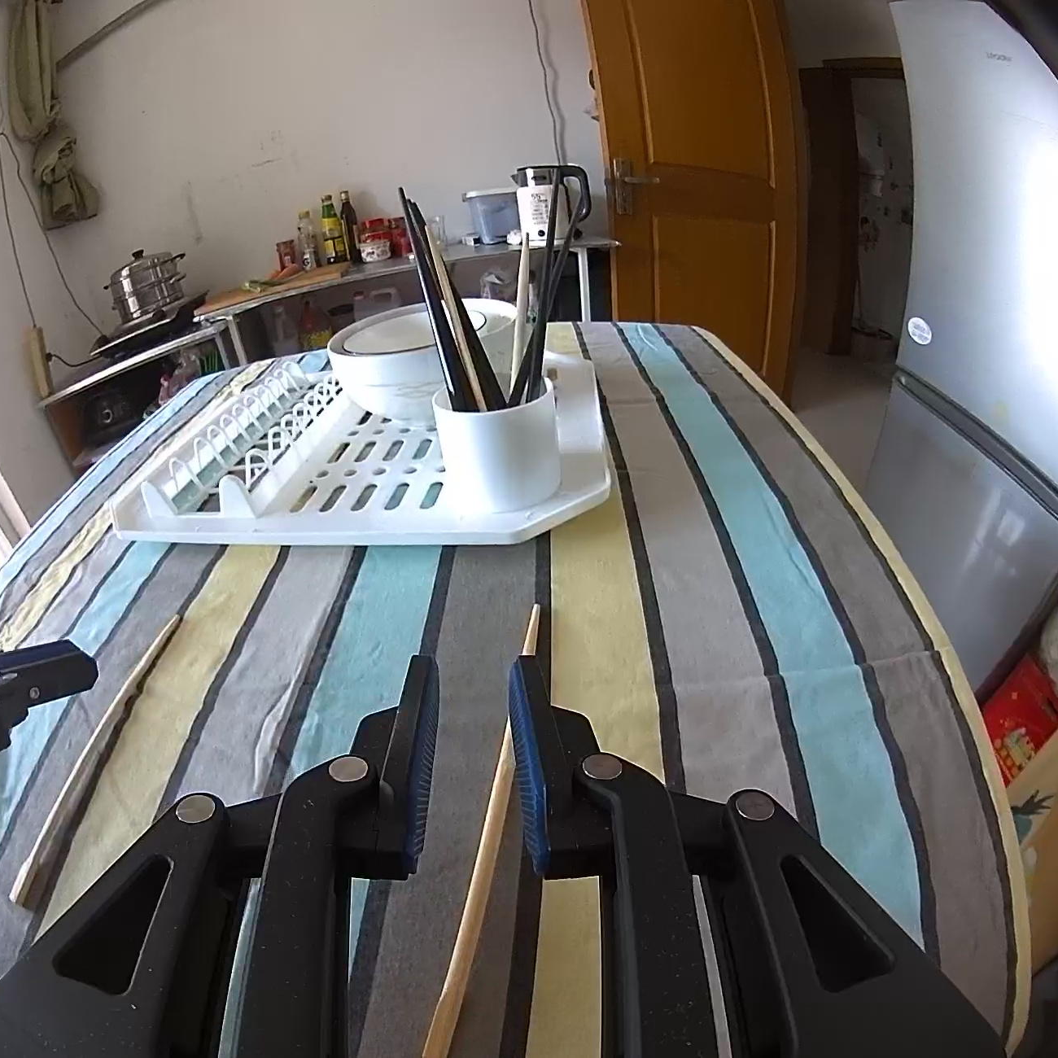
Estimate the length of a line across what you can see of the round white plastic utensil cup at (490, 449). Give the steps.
True span ≈ 6.4 cm
Opposite edges: (442, 454), (559, 442)
Apparent span = √((559 − 442)² + (454 − 442)²) = 118 px
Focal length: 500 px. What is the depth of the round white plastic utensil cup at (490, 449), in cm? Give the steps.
Distance = focal length × true span ÷ apparent span = 500 × 6.4 ÷ 118 = 27.1 cm
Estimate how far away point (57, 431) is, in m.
1.216
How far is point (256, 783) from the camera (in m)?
0.176
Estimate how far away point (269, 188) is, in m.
1.298
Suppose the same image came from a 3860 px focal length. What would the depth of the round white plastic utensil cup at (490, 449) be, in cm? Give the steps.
Distance = focal length × true span ÷ apparent span = 3860 × 6.4 ÷ 118 = 209.4 cm
